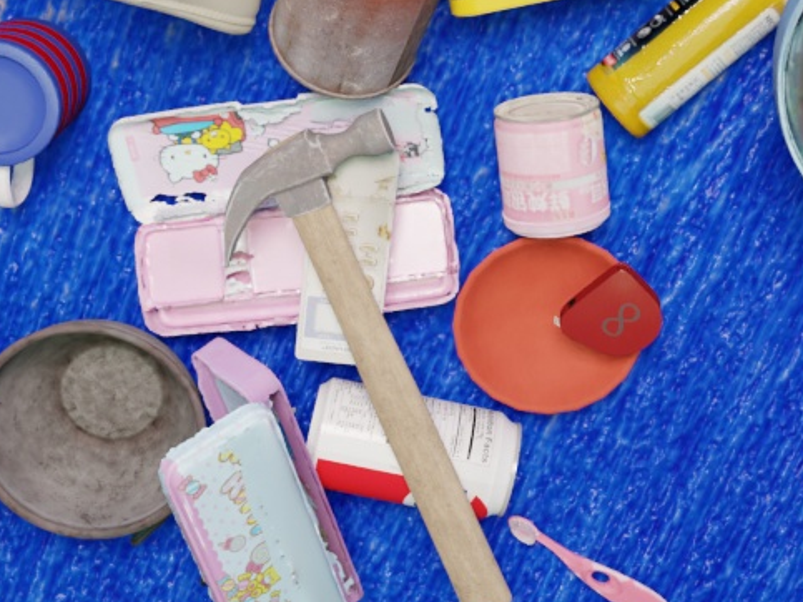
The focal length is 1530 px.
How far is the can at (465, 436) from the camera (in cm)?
98.7
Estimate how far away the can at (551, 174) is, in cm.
94.1
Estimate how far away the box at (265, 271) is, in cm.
95.2
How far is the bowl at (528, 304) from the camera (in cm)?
98.5
